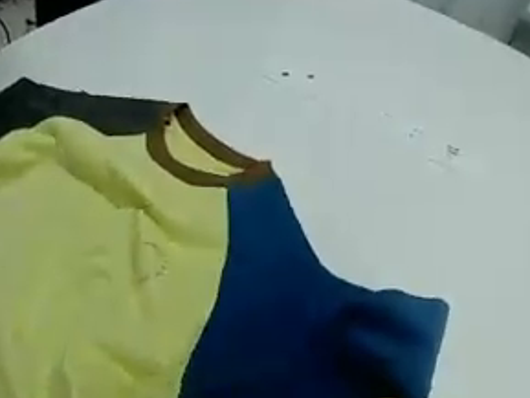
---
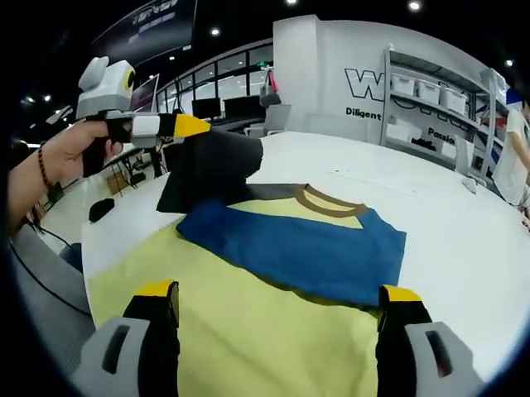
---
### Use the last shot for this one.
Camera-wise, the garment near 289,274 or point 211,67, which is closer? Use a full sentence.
Of point 211,67 and the garment near 289,274, the one nearer the lens is the garment near 289,274.

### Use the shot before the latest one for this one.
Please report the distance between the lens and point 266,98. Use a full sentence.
The picture puts point 266,98 at a depth of 0.433 m.

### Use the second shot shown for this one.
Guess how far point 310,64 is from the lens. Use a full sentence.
The z-distance from the camera to point 310,64 is 1.805 m.

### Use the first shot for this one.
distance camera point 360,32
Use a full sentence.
The camera is separated from point 360,32 by 0.617 m.

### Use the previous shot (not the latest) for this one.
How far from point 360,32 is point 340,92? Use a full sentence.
distance from point 340,92 to point 360,32 is roughly 0.233 m

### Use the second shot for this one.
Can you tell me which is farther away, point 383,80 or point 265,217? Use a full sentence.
Of the pair point 383,80 and point 265,217, the one farther out is point 383,80.

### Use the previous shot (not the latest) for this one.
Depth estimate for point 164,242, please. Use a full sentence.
The distance between the lens and point 164,242 is 0.286 m.

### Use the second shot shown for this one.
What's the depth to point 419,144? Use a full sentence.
The estimated depth of point 419,144 from the camera is 1.384 m.

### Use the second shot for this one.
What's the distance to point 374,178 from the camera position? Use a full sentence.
The distance from the camera to point 374,178 comes out to 0.414 m.

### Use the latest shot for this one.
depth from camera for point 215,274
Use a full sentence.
The picture puts point 215,274 at a depth of 0.185 m.

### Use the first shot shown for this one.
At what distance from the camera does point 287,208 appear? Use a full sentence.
Seen from the camera, point 287,208 lies at a depth of 0.317 m.

